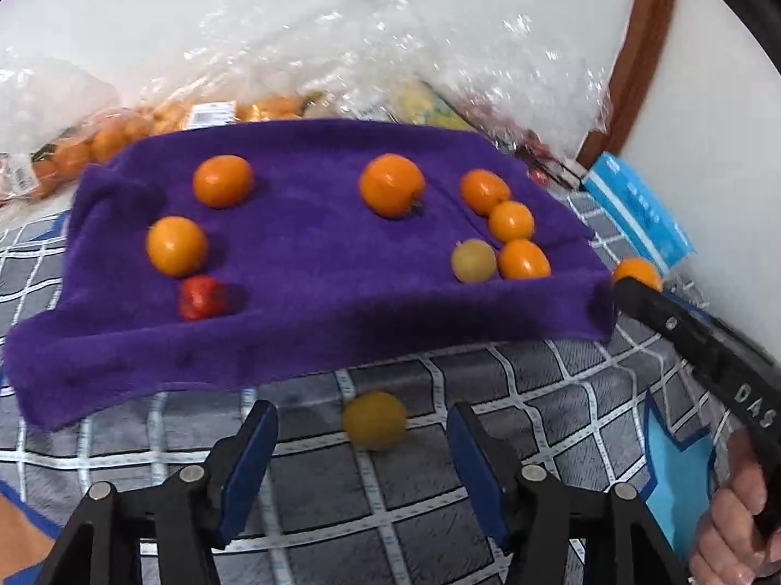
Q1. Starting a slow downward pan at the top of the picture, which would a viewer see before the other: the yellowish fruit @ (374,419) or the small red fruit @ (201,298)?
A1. the small red fruit

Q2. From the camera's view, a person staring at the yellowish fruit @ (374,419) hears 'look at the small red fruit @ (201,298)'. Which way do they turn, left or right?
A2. left

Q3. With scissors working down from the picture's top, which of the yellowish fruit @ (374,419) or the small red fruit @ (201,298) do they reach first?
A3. the small red fruit

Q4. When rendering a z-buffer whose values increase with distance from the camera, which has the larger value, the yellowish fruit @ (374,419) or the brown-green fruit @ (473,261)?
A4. the brown-green fruit

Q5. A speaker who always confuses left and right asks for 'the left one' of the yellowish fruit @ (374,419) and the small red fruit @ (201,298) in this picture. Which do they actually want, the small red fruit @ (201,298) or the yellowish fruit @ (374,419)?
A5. the yellowish fruit

